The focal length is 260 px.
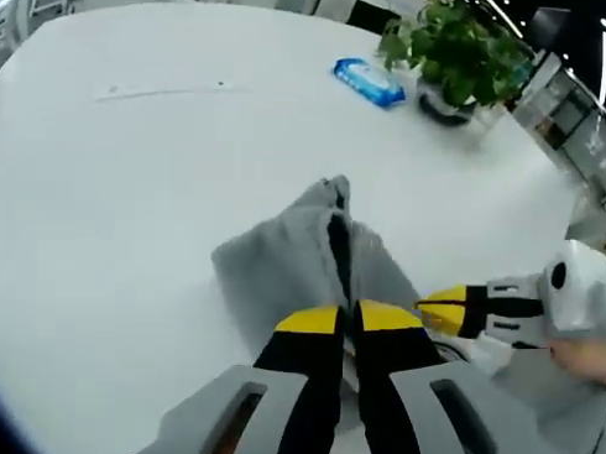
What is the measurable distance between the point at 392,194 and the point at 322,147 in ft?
0.415

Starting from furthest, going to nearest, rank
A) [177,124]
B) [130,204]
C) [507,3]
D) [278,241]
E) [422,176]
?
[507,3], [422,176], [177,124], [130,204], [278,241]

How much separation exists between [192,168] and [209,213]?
6.5 centimetres

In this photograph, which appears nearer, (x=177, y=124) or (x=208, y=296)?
(x=208, y=296)

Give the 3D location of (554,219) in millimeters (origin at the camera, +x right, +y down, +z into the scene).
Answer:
(840, 12, 582)

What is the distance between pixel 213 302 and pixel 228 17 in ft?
2.505

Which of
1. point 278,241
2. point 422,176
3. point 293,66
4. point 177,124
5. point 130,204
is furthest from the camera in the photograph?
point 293,66

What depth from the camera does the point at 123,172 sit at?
9.96 inches

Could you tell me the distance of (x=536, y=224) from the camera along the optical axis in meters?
0.500

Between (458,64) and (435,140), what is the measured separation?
0.193 metres

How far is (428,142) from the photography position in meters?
0.497

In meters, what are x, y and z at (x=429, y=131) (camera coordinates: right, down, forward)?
(0.293, -0.219, 0.530)

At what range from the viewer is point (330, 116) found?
42.9cm

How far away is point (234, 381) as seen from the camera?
2.40 inches

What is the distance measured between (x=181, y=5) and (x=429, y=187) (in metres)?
0.910

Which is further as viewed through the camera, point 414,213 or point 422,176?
point 422,176

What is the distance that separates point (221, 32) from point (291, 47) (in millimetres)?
187

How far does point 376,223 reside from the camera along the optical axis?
13.04 inches

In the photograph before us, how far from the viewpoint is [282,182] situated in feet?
1.051

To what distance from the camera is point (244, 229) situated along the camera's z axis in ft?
0.891

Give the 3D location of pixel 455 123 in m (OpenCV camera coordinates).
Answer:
(0.393, -0.264, 0.558)

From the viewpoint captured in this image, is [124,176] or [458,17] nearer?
[124,176]

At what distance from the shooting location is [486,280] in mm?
336
